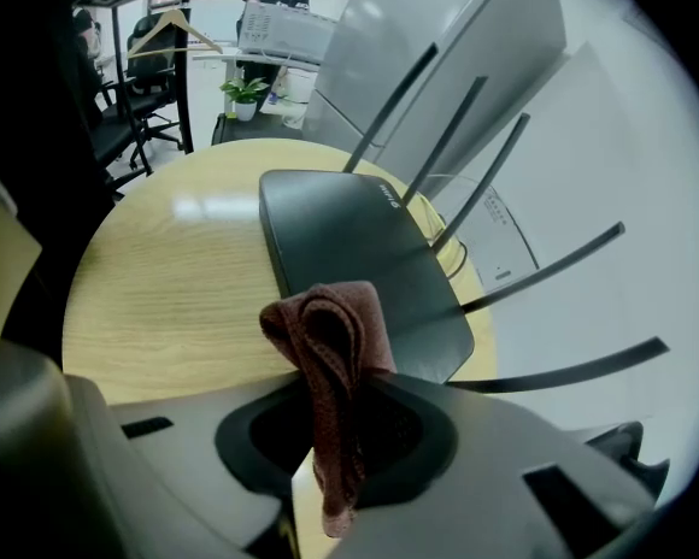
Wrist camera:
(1) does the point at (228, 325) exceed 56 mm in distance from the camera
Solution: yes
(2) does the point at (275, 211) exceed 220 mm in distance from the camera
Solution: no
(3) does the point at (287, 163) exceed 100 mm in distance from the camera
Solution: yes
(4) does the folded reddish-brown cloth seen at (328, 336) exceed 40 mm in distance from the camera
Solution: yes
